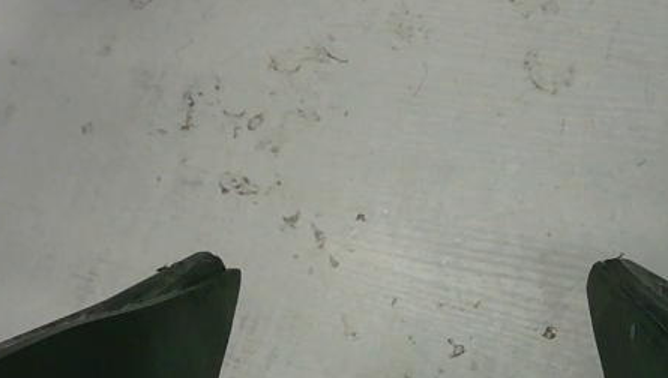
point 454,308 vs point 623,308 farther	point 454,308
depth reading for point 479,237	0.265 m
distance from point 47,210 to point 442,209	0.208 m
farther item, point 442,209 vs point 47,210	point 47,210
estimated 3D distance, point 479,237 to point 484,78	0.073 m
